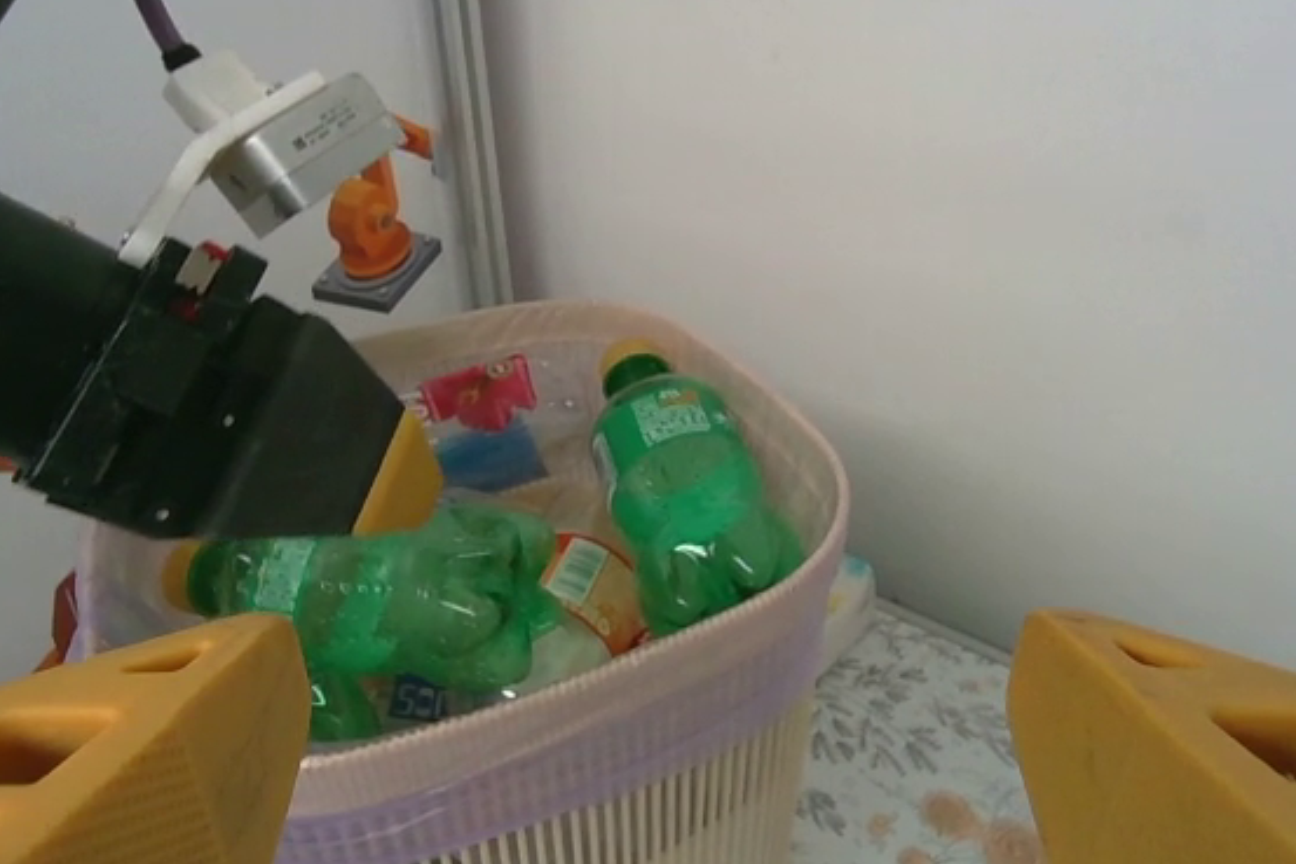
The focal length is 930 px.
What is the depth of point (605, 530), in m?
0.378
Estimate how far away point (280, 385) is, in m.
0.230
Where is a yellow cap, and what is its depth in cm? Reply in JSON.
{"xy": [176, 565], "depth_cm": 34.3}
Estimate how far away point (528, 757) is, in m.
0.249
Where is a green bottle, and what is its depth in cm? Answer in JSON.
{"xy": [704, 530], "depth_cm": 32.4}
